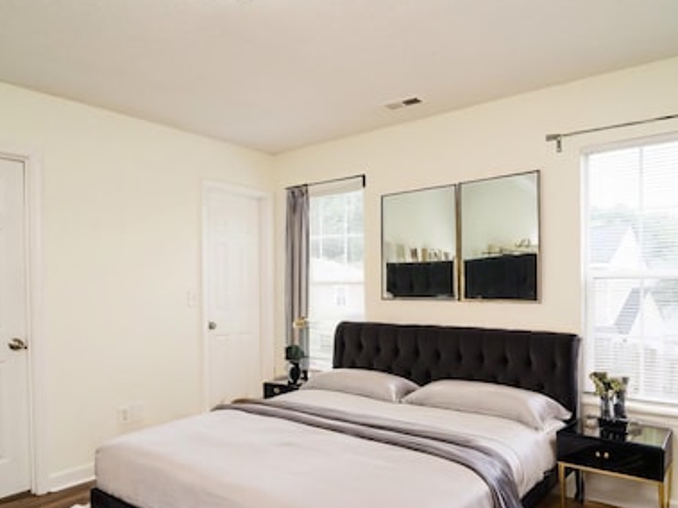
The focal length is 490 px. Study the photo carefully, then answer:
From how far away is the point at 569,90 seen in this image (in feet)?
10.7

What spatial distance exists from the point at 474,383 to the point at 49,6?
317 cm

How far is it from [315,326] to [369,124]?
1.98 m

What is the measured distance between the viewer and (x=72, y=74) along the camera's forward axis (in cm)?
334

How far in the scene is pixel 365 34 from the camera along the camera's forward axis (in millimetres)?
2719

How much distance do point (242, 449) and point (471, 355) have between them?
1.83 metres

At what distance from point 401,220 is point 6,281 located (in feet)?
9.51

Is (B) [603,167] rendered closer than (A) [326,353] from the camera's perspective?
Yes

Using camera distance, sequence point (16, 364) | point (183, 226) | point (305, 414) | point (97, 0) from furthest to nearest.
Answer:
point (183, 226), point (16, 364), point (305, 414), point (97, 0)

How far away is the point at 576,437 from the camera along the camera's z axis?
2676 mm

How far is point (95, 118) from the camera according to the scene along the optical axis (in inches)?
156

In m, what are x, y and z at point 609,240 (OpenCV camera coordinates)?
(1.80, -0.08, 3.14)

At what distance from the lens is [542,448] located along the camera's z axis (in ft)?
8.73

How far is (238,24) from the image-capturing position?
2647 millimetres

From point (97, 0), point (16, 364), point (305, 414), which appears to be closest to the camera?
point (97, 0)

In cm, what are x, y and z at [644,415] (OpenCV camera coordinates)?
(192, 101, 287)

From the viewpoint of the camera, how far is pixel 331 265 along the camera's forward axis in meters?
4.79

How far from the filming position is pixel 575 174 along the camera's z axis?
10.5ft

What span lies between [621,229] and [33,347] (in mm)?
4069

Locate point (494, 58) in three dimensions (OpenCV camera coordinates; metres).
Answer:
(0.94, -1.16, 2.95)

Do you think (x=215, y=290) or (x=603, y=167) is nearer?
(x=603, y=167)

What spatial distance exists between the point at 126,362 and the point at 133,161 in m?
1.61
